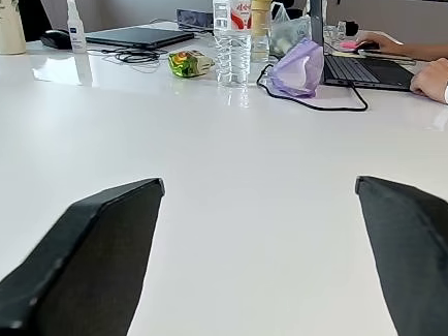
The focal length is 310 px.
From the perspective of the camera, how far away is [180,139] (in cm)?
40.9

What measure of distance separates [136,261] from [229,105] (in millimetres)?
467

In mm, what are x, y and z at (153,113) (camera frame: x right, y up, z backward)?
(-104, 82, -486)

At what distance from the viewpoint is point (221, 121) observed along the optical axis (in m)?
0.470

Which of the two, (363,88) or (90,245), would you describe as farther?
(363,88)

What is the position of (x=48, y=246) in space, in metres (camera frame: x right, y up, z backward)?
(-0.034, -0.015, -0.066)

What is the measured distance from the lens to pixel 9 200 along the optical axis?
11.61 inches

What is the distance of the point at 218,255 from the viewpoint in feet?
0.777

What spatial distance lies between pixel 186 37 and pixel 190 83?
1.671 feet

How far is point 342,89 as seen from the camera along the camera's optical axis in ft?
2.169

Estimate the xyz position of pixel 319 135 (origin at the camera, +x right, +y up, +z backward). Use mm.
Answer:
(138, 46, -438)

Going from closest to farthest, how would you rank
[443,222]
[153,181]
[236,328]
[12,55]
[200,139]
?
[443,222], [153,181], [236,328], [200,139], [12,55]

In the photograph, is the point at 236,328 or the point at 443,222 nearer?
the point at 443,222

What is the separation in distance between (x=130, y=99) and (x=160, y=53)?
14.98 inches

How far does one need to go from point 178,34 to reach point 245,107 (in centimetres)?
63.9

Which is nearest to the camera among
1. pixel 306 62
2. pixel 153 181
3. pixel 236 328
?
pixel 153 181

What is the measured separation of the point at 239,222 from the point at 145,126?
0.762 ft

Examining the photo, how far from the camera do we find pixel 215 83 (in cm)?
65.1

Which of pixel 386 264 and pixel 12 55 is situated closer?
pixel 386 264

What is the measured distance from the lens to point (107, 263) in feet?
0.240

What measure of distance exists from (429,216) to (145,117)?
44.2cm

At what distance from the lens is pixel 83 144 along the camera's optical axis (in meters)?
0.389

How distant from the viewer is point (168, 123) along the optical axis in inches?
17.80
